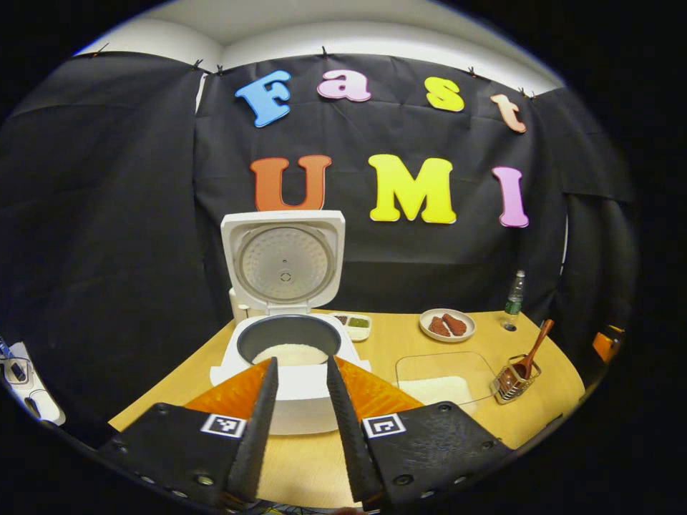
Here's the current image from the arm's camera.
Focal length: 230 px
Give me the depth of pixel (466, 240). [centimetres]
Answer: 79.7
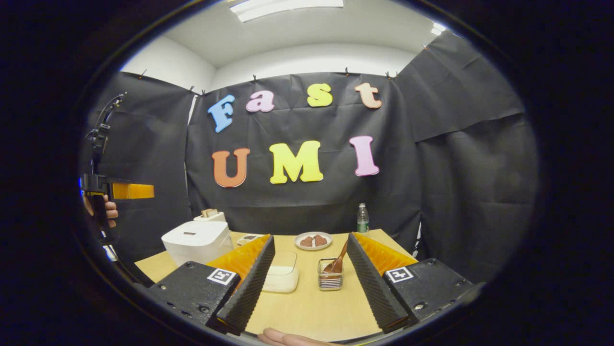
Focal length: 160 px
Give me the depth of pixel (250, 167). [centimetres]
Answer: 101.5
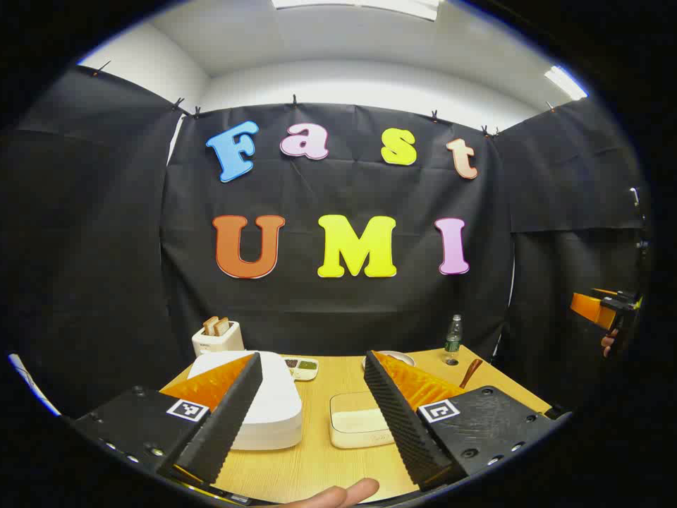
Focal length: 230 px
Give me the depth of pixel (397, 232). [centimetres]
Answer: 92.7
